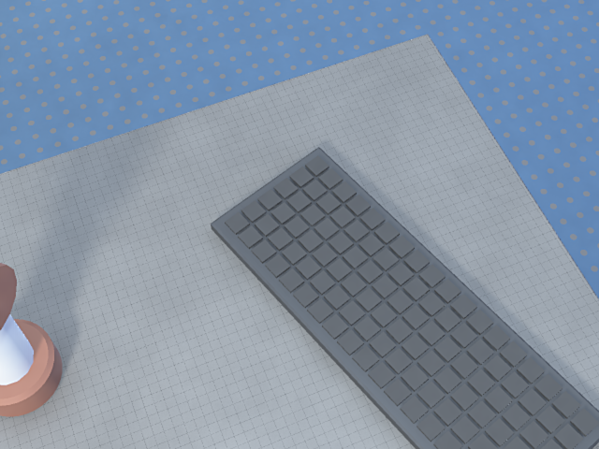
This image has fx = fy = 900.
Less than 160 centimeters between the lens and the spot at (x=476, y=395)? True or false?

True

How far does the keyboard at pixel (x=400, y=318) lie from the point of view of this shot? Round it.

76 centimeters

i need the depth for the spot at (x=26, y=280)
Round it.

80 centimeters

